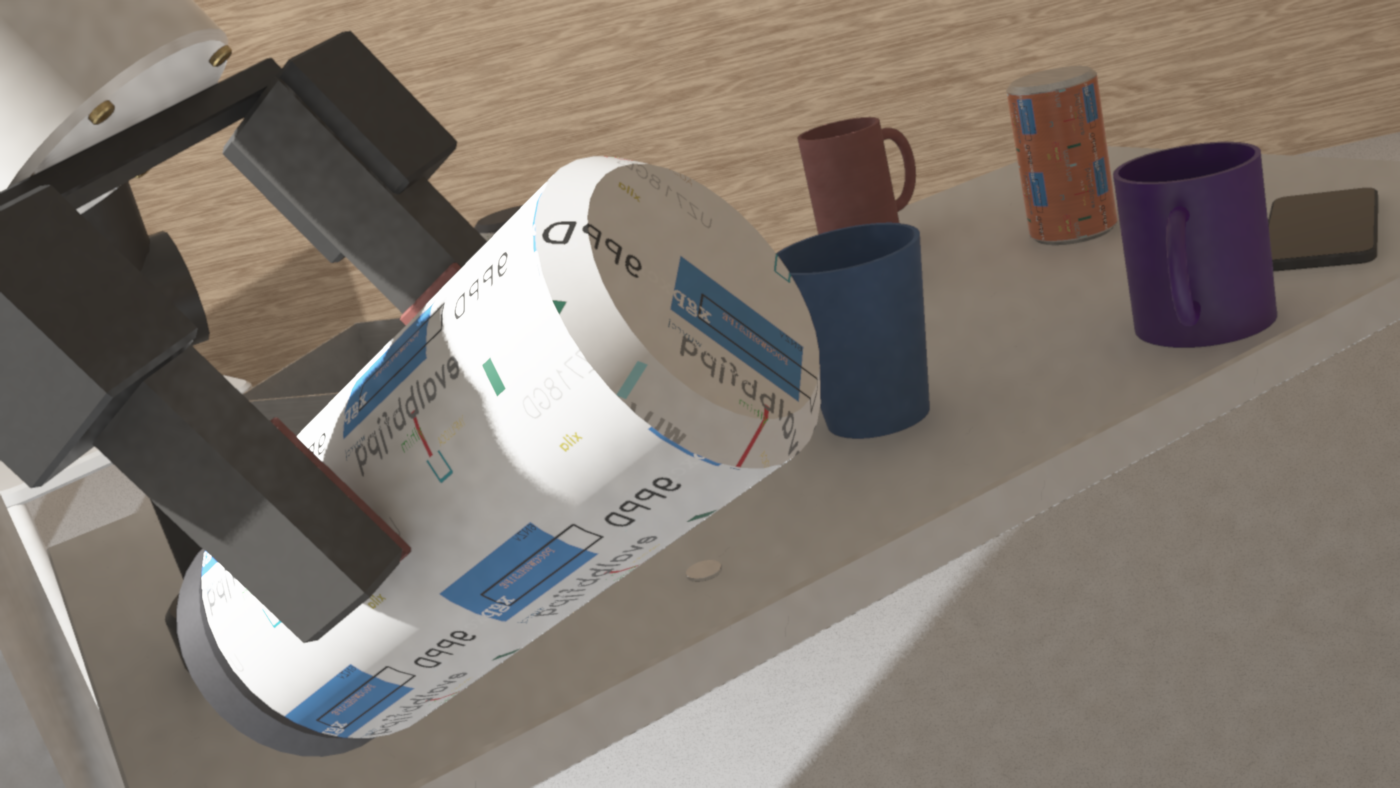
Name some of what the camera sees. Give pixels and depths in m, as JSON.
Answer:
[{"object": "cup", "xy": [866, 325], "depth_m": 0.771}, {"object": "can", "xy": [1062, 155], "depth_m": 1.024}]

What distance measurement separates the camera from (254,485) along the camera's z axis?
0.767 feet

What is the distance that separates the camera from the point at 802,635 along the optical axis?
67.0cm

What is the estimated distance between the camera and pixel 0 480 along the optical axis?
2135mm

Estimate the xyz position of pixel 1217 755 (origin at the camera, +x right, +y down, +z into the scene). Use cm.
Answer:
(59.0, 41.2, 159.2)

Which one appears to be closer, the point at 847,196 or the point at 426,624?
the point at 426,624

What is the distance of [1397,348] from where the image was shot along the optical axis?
2474mm

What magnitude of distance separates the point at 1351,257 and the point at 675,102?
298.4cm

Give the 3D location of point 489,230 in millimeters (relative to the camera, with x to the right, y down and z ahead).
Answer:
(-144, -112, 957)

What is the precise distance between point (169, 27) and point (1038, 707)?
165.7 cm

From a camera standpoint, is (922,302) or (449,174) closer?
(922,302)

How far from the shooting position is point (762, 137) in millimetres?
3762

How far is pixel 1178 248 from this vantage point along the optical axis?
762mm

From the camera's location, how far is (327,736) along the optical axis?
0.30 m

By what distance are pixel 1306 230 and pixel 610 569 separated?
81.0 cm

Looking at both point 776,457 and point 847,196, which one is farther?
point 847,196

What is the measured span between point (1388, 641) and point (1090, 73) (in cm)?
103.9

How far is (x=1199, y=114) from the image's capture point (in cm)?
370.2
